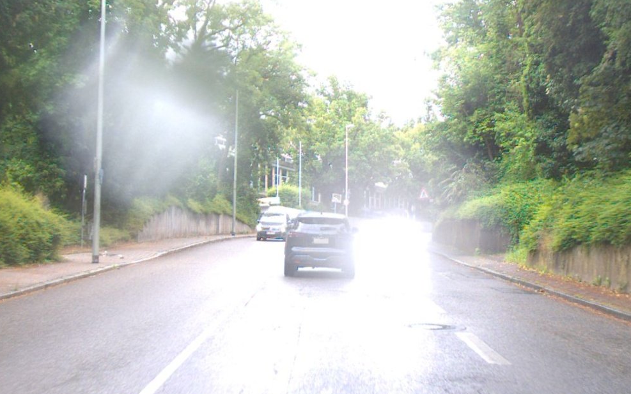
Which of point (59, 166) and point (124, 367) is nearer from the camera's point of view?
point (124, 367)

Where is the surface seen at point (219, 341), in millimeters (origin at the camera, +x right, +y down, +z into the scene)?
(-1186, 1709, 12835)

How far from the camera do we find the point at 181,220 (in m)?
57.4

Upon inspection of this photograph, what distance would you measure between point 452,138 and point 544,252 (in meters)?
19.5

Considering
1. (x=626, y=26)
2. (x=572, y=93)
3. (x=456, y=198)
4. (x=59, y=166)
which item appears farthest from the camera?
(x=456, y=198)

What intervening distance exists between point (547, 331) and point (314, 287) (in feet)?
27.6

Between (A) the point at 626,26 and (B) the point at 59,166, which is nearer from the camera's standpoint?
(A) the point at 626,26

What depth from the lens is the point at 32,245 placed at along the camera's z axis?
28.0 meters

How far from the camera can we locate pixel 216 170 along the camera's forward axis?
77358 mm

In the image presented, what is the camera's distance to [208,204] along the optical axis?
66.5 metres

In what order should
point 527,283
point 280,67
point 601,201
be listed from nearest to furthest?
point 601,201
point 527,283
point 280,67

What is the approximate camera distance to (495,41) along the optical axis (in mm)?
48725

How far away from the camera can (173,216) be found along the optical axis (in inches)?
2159

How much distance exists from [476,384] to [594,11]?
14.8m

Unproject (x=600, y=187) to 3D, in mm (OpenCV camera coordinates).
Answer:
(6751, -221, 24228)

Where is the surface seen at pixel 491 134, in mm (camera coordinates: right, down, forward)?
(8304, -2816, 48402)

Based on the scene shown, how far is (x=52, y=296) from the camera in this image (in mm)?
20241

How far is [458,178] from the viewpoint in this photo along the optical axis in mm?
48814

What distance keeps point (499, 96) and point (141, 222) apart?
676 inches

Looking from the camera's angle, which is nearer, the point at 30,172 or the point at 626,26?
the point at 626,26

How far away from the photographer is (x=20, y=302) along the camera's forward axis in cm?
1873

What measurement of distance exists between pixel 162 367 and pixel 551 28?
56.5 ft

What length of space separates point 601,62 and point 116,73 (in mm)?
19459
